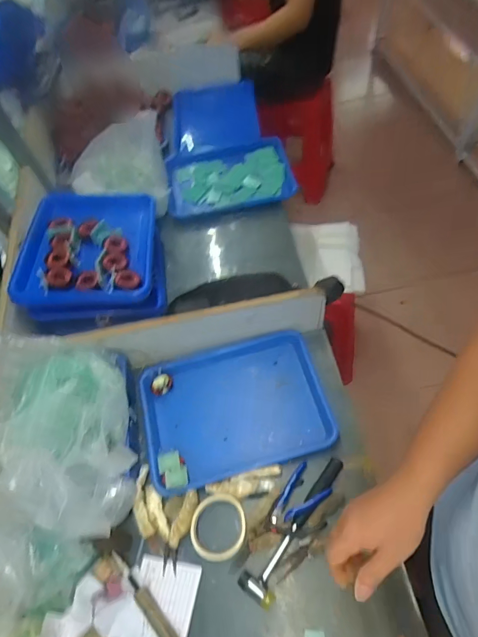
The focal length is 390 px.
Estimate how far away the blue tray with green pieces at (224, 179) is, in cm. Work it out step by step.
Edges: (169, 194), (291, 166)
Physical span across the view ≈ 33.3 cm
Apparent span = √((291 - 169)² + (194 - 166)²) = 125 px
Distance from the camera = focal length × physical span / apparent span = 390 × 33.3 / 125 = 103.9 cm
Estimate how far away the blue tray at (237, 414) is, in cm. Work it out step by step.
Edges: (146, 442), (323, 391)
Physical span across the view ≈ 34.3 cm
Apparent span = √((323 - 146)² + (442 - 391)²) = 184 px
Distance from the camera = focal length × physical span / apparent span = 390 × 34.3 / 184 = 72.7 cm
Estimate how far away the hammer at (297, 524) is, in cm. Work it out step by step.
Edges: (334, 457), (254, 600)
Physical span across the view ≈ 26.4 cm
Apparent span = √((334 - 254)² + (600 - 457)²) = 164 px
Distance from the camera = focal length × physical span / apparent span = 390 × 26.4 / 164 = 62.8 cm
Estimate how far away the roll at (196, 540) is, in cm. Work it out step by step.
Edges: (217, 493), (217, 562)
Physical span across the view ≈ 11.2 cm
Apparent span = 562 - 493 = 69 px
Distance from the camera = focal length × physical span / apparent span = 390 × 11.2 / 69 = 63.3 cm
